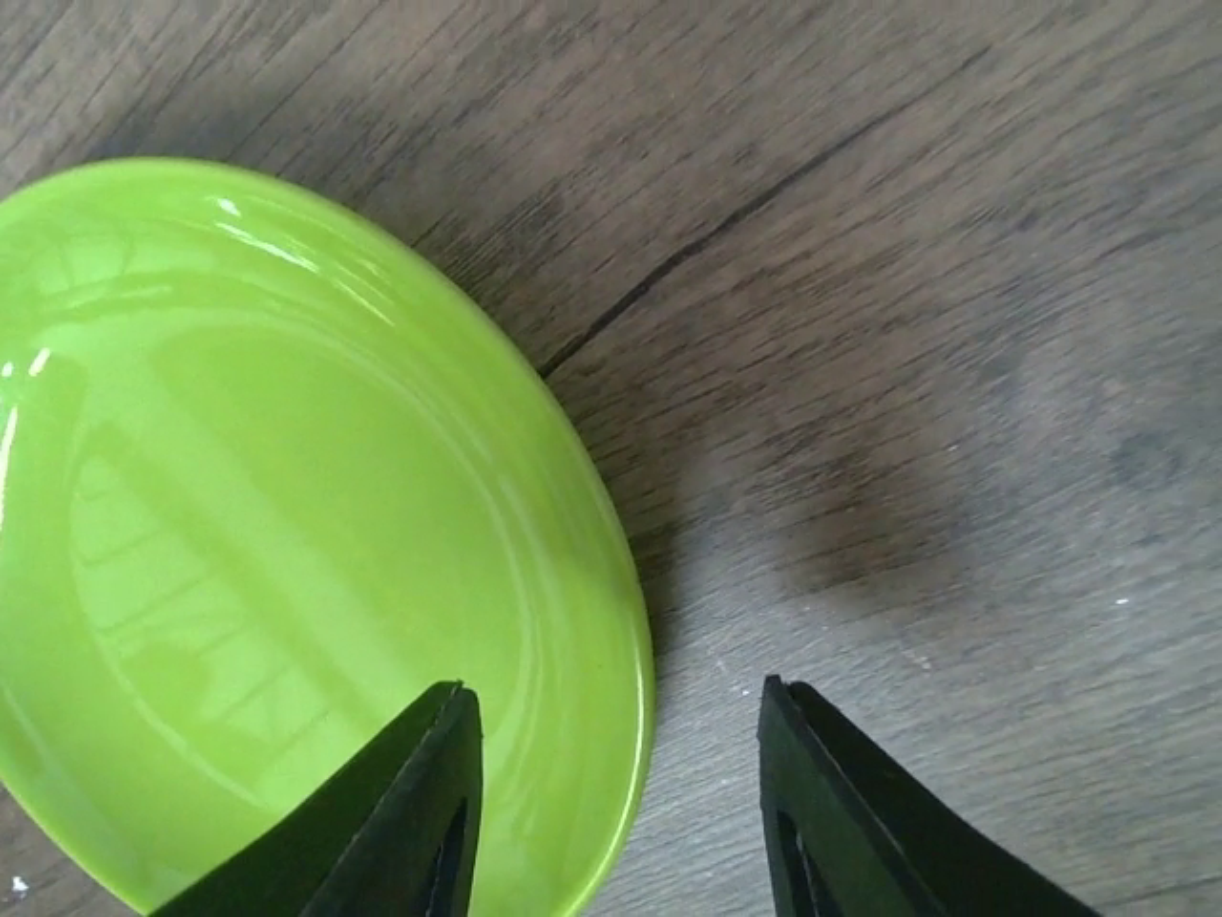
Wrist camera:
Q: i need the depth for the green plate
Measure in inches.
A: Estimated at 5.0 in.
